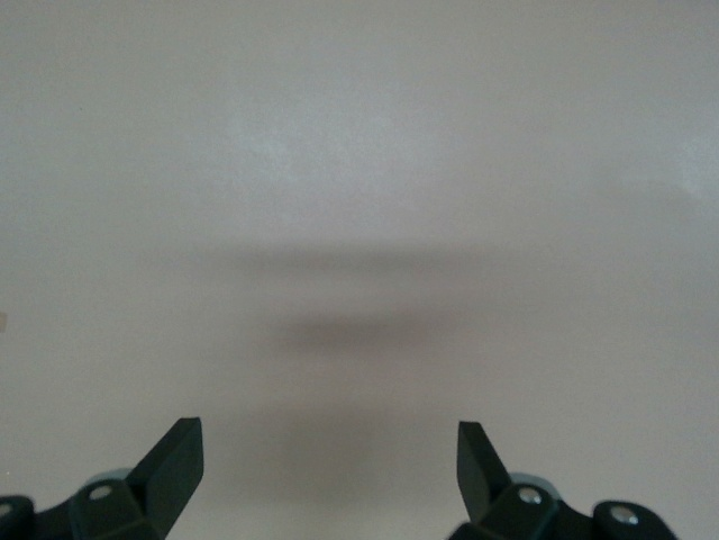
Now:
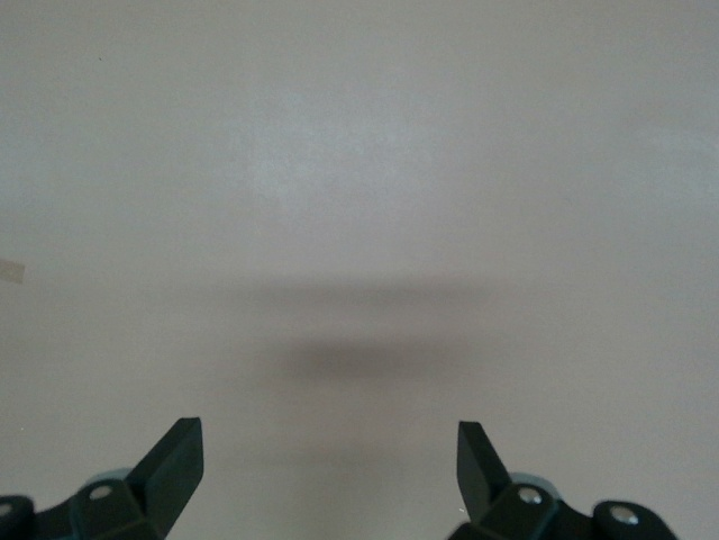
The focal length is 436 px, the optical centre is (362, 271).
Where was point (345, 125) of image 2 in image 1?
[330, 175]
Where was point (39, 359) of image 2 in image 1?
[23, 407]
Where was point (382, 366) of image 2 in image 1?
[368, 408]
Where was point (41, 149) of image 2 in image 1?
[21, 198]
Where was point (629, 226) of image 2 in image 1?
[609, 272]
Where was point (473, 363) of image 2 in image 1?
[456, 405]
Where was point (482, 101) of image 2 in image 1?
[467, 151]
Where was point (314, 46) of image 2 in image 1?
[299, 96]
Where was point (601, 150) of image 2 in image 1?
[583, 198]
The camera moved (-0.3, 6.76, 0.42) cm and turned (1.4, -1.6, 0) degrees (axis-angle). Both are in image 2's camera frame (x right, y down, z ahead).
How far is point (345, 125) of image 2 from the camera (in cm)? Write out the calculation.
Same point in image 1: (330, 175)
Lens distortion: small
With the camera's turn undone = (330, 175) rotated by (-1.4, 1.6, 0) degrees = (342, 186)
Shift in y = 186 - 125 = 61 px
Pixels from centre = 186 - 271 = -85 px
Depth = (focal length * move down - pixels from centre * move ahead) / shift = (436 * 6.76 - (-85) * 0.42) / 61 = (2947.36 - (-35.7)) / 61 = 2983.06 / 61 = 48.9 cm
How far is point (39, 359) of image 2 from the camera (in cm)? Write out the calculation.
Same point in image 1: (23, 407)
Lens distortion: small
With the camera's turn undone = (23, 407) rotated by (-1.4, 1.6, 0) degrees = (40, 416)
Shift in y = 416 - 359 = 57 px
Pixels from centre = 416 - 271 = 145 px
Depth = (focal length * move down - pixels from centre * move ahead) / shift = (436 * 6.76 - 145 * 0.42) / 57 = (2947.36 - 60.9) / 57 = 2886.46 / 57 = 50.6 cm
